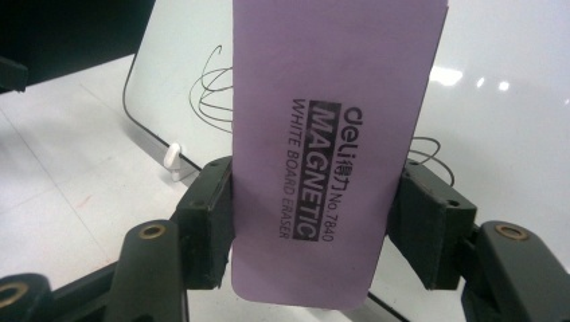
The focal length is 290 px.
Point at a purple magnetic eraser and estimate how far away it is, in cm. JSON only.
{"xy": [334, 57], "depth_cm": 7.4}
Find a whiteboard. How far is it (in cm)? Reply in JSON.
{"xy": [495, 116], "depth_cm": 13.6}
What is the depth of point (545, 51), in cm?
12.9
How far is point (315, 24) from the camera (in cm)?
7.2
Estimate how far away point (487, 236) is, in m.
0.061
